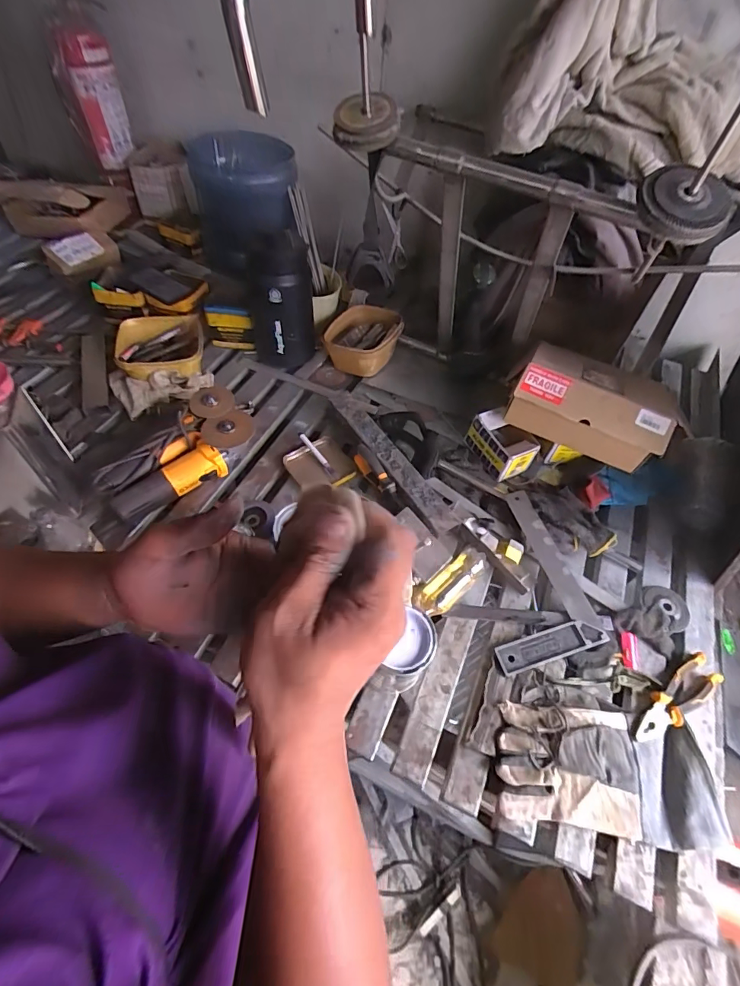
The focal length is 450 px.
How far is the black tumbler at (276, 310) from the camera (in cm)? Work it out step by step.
Edges: (279, 232), (290, 372)
Actual size across the view: about 31.4 cm
Size in pixels = sqrt((290 - 279)^2 + (372 - 232)^2) = 140 px
Distance = focal length * actual size / size in pixels = 450 * 31.4 / 140 = 100.9 cm
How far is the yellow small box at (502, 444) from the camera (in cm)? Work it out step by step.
Edges: (474, 417), (527, 470)
Actual size across the view: about 15.7 cm
Size in pixels = sqrt((527 - 474)^2 + (470 - 417)^2) = 75 px
Distance = focal length * actual size / size in pixels = 450 * 15.7 / 75 = 94.2 cm
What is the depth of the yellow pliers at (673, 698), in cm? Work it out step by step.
Edges: (707, 664), (635, 741)
Actual size across the view: about 16.3 cm
Size in pixels = sqrt((707 - 635)^2 + (741 - 664)^2) = 105 px
Distance = focal length * actual size / size in pixels = 450 * 16.3 / 105 = 69.9 cm
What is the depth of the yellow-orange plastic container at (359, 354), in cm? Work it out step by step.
Edges: (323, 335), (400, 335)
Actual size across the view: about 18.9 cm
Size in pixels = 400 - 323 = 77 px
Distance = focal length * actual size / size in pixels = 450 * 18.9 / 77 = 110.5 cm
